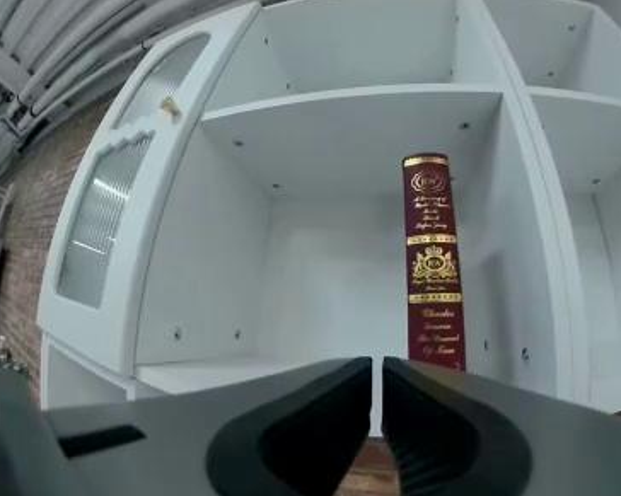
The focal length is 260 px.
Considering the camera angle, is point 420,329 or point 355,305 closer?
point 420,329

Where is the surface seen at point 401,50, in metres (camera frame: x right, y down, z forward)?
(0.173, -0.429, 0.442)

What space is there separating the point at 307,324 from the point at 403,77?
577mm

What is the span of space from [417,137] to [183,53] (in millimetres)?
483

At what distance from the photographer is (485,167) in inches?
11.17

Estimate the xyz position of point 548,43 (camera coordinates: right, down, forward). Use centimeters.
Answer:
(46.1, -43.5, 29.1)

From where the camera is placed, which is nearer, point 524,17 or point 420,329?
point 420,329

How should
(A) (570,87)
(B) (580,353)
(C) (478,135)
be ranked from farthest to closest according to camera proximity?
(A) (570,87) → (C) (478,135) → (B) (580,353)

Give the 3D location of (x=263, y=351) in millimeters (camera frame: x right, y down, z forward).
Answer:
(-90, 187, 467)

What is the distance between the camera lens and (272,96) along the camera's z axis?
51.8 cm

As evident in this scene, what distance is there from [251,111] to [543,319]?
0.383m

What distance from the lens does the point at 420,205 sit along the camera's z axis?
204 millimetres

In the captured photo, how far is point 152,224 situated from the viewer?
28.8cm

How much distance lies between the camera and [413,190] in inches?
8.37

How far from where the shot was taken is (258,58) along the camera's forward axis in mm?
451

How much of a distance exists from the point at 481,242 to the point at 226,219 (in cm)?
39.0

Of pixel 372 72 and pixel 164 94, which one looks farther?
pixel 372 72

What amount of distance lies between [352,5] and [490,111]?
373 mm

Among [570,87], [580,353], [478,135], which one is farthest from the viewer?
[570,87]

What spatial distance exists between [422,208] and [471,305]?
0.840 ft

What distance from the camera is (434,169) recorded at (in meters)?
0.209

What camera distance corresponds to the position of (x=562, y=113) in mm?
187

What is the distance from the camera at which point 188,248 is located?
339 mm
